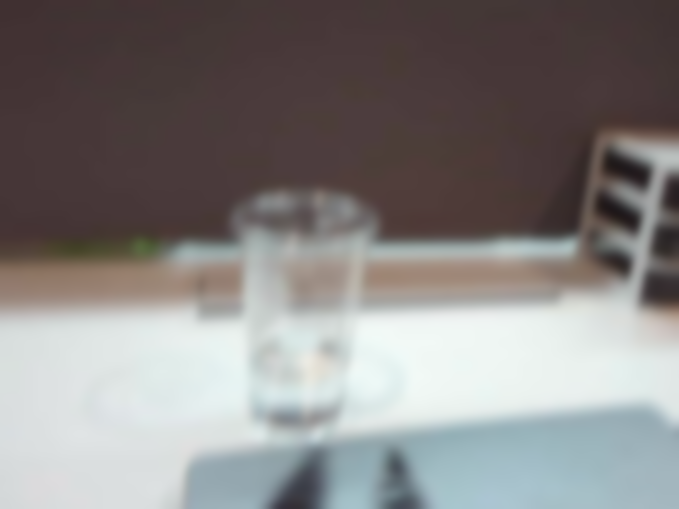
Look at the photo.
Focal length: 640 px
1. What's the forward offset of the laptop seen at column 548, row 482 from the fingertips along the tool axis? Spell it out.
one hundred ninety-three millimetres
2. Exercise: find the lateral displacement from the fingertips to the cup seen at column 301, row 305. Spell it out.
left sixty-five millimetres
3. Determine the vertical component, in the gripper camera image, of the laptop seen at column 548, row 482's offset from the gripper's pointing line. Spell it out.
down two hundred forty-five millimetres
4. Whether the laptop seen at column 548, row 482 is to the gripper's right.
yes
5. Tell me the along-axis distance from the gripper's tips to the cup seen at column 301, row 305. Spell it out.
two hundred fifty-three millimetres
